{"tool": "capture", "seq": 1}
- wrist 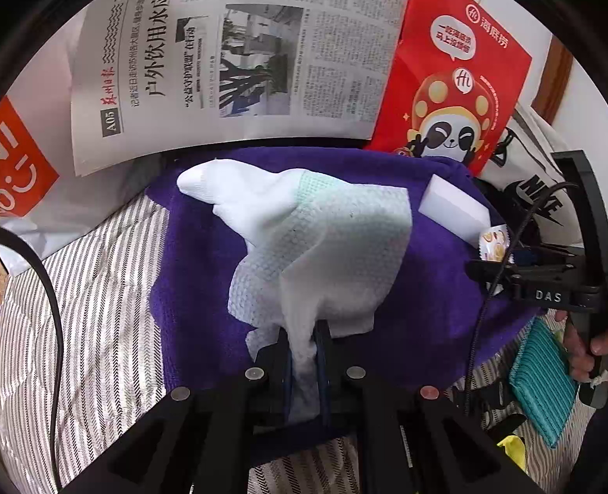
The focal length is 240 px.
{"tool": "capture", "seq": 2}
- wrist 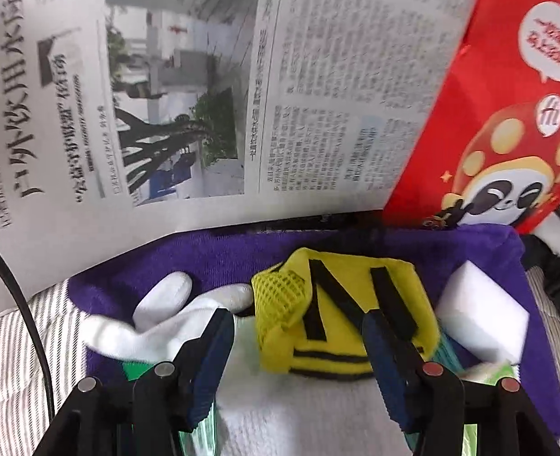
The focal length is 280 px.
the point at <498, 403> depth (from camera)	2 inches
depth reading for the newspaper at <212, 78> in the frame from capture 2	4 inches
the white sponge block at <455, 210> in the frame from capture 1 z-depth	8 inches
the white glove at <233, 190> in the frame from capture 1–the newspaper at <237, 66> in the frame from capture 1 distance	4 inches
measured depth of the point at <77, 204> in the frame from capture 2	4 inches
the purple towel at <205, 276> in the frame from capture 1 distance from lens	5 inches
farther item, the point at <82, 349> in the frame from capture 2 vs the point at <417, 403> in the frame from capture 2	the point at <82, 349> in the frame from capture 2
